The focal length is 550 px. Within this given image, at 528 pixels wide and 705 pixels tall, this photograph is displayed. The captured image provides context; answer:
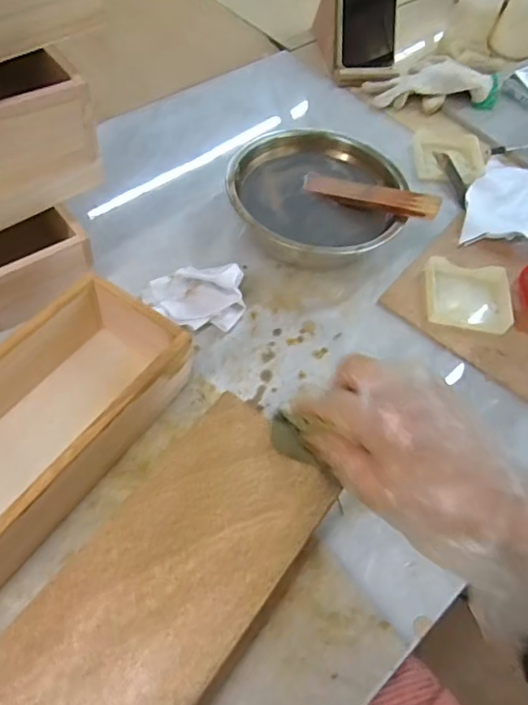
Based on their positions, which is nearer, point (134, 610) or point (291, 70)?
point (134, 610)

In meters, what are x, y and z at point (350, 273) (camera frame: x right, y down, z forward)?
(0.087, -0.081, 0.557)

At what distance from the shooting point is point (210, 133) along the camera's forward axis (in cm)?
65.3

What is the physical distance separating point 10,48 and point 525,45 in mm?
781

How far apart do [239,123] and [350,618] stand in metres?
0.55

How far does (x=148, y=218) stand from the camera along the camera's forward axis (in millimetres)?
564

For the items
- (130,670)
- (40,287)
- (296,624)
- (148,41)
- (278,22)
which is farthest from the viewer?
(278,22)

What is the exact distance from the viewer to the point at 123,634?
11.56 inches

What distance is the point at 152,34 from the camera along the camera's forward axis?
0.77 metres

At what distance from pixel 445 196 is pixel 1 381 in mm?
508

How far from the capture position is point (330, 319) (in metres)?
0.52

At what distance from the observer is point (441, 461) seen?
0.29 meters

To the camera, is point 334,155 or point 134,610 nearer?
point 134,610

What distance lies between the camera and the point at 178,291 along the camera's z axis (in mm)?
517

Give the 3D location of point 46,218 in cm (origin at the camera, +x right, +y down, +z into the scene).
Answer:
(-19.9, -12.3, 49.4)

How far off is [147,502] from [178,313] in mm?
200

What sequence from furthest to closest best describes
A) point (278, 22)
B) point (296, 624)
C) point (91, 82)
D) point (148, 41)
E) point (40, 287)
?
1. point (278, 22)
2. point (148, 41)
3. point (91, 82)
4. point (40, 287)
5. point (296, 624)

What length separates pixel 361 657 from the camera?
1.187 ft

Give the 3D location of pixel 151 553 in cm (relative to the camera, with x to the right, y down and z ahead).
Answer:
(-6.5, 11.5, 31.7)

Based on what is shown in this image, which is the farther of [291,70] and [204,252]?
[291,70]

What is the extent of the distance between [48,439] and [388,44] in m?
0.67

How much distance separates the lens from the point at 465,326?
20.75 inches

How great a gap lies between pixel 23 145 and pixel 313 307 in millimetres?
282
